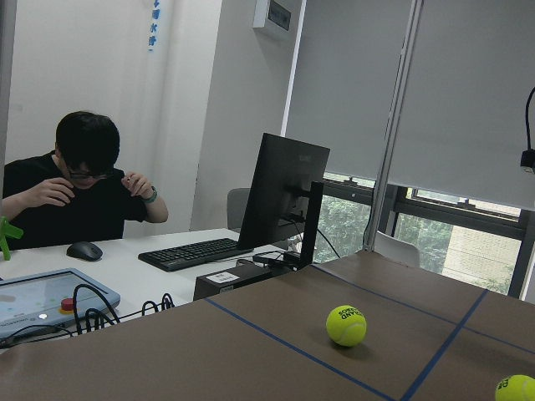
How wide is the yellow-green tennis ball @ [346, 321] where the fingers would close on it? Tell me briefly. 68 mm wide.
Estimate how far from the lens the yellow-green tennis ball @ [346, 321] is. Answer in a sentence. It's roughly 652 mm from the lens.
